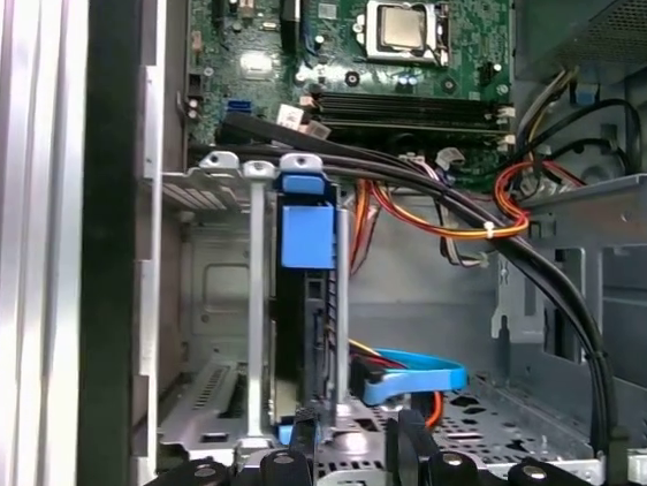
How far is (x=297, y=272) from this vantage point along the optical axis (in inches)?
7.67

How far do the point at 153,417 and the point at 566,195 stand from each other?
25.2 centimetres

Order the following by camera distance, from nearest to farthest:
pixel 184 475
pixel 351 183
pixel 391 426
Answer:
pixel 184 475
pixel 391 426
pixel 351 183

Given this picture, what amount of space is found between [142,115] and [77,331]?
0.08m

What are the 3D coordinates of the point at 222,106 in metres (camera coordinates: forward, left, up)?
(0.330, 0.072, 0.098)

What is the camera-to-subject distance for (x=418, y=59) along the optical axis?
0.34m

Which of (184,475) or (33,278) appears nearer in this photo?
(184,475)

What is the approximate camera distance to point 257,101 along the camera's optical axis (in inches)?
13.10

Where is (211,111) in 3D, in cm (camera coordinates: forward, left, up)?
(32.9, 8.1, 9.5)

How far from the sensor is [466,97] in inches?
13.70

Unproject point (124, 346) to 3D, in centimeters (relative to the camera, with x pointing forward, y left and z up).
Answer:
(16.8, 7.3, -3.8)

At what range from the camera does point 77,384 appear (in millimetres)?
166

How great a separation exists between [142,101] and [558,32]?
27.8 cm

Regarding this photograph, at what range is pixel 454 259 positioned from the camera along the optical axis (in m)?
0.30

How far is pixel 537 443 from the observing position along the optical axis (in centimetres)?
23.3

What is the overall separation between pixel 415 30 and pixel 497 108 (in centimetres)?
8.5

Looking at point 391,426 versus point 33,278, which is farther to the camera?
point 33,278

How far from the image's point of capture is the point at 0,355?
328 millimetres

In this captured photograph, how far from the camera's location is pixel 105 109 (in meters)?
0.17

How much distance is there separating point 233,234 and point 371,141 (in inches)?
4.80

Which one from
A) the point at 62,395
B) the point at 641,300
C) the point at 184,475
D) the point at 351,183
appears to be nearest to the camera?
the point at 184,475

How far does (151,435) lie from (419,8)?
1.087 feet

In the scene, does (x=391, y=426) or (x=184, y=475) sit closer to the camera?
(x=184, y=475)
